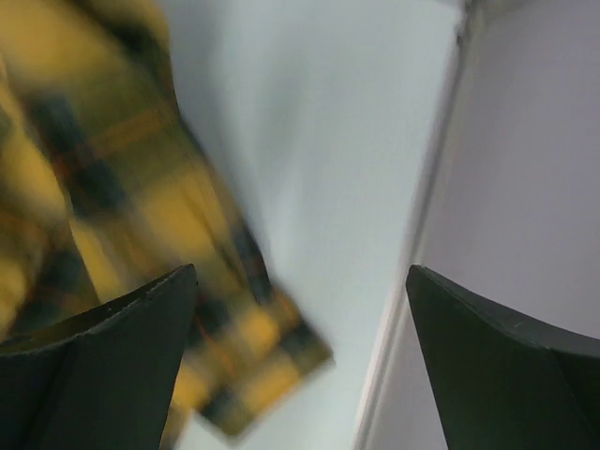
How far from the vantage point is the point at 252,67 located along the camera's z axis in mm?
313

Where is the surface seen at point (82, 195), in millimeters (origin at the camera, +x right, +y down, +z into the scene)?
(-145, -16, 245)

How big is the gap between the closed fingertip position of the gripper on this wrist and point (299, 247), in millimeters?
190

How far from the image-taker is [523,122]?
28.6 centimetres

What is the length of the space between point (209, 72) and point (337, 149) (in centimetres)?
12.7

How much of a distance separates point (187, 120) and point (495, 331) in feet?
0.923

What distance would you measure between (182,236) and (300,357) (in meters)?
0.166

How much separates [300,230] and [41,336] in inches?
10.47

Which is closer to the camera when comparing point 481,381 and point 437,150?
point 481,381

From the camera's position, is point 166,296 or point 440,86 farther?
point 440,86

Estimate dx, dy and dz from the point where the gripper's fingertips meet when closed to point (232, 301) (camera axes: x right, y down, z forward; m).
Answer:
(-0.057, 0.051, 0.159)

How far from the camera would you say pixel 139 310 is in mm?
100

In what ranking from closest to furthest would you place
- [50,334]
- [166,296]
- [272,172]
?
[50,334]
[166,296]
[272,172]

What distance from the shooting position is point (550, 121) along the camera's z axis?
0.262m

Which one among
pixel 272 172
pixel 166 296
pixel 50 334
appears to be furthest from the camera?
pixel 272 172

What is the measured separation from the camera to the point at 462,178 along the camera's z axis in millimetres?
345

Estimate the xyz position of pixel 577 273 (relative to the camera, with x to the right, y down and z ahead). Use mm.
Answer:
(171, 33, 223)

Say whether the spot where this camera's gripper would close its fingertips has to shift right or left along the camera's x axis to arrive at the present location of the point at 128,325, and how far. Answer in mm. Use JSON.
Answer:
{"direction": "left", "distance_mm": 43}

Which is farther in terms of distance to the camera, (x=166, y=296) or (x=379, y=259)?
(x=379, y=259)

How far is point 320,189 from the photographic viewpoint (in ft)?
1.108

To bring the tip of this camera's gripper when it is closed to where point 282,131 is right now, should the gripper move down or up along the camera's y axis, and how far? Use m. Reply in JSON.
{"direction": "up", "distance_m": 0.095}

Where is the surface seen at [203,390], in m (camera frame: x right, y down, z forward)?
(-0.084, 0.147, 0.315)

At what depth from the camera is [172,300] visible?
12.3 centimetres

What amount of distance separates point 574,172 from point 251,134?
0.239 metres

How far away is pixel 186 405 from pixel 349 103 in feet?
0.996

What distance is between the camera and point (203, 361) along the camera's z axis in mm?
311

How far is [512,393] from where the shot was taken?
0.075 meters
